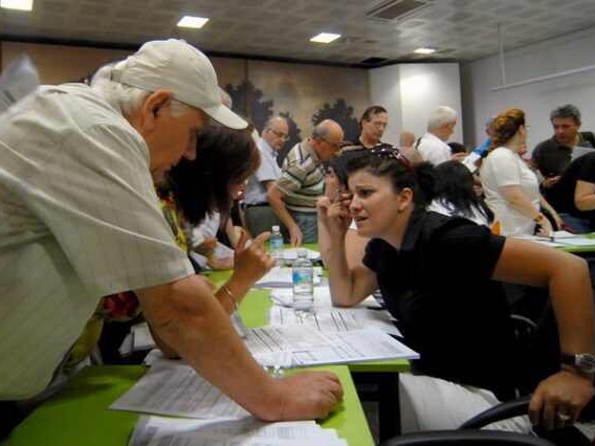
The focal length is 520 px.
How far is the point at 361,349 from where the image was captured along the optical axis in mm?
1283

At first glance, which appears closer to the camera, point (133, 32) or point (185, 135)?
point (185, 135)

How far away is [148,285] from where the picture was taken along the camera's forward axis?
0.78m

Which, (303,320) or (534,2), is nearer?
(303,320)

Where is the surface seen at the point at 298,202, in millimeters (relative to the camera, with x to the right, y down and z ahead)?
(4, -145, 3697)

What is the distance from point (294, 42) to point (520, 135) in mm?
4633

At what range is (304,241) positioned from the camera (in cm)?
373

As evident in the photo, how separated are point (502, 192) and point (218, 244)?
191 centimetres

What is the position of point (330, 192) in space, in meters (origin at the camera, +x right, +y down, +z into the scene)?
(0.16, -0.15, 2.55)

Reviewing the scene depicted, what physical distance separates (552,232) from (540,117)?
5.60 m

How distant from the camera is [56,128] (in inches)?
29.0

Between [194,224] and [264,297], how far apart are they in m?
0.39

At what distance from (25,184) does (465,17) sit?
6.85m

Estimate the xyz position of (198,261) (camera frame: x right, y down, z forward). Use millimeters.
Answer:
(-472, 182, 2470)

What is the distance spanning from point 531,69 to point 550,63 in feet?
1.03

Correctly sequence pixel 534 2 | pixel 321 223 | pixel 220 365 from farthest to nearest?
pixel 534 2 > pixel 321 223 > pixel 220 365

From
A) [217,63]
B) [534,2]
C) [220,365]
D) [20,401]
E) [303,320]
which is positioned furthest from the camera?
[217,63]

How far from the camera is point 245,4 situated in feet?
18.7

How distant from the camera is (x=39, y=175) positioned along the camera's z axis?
0.73m

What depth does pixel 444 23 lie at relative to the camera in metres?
6.77

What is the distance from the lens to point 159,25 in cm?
625

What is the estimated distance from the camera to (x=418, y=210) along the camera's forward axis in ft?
5.64
